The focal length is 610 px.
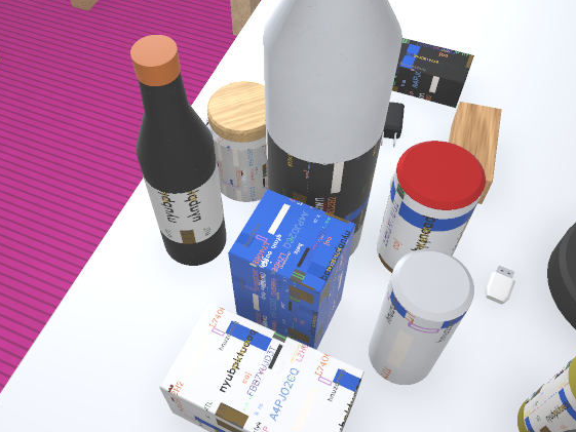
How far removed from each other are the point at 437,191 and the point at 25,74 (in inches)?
70.44

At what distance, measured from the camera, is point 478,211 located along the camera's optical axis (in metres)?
0.596

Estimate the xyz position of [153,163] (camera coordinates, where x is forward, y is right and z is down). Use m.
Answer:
(0.441, -0.099, -0.039)

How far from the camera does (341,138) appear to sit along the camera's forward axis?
408 millimetres

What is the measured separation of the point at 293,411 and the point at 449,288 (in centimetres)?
13.5

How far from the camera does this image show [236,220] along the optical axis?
0.588 metres

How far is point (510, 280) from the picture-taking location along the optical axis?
21.53 inches

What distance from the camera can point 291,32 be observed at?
362 millimetres

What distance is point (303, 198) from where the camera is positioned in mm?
470

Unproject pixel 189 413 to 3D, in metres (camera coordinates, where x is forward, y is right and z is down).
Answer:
(0.454, -0.074, 0.149)

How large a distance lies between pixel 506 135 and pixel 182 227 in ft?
1.178

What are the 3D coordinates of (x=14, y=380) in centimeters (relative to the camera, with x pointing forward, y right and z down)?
(49.6, -23.0, 13.9)

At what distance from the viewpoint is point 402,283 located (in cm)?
40.2

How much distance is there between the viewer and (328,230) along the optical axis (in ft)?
1.428

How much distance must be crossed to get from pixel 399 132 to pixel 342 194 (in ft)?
0.649

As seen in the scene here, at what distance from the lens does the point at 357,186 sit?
0.467 m
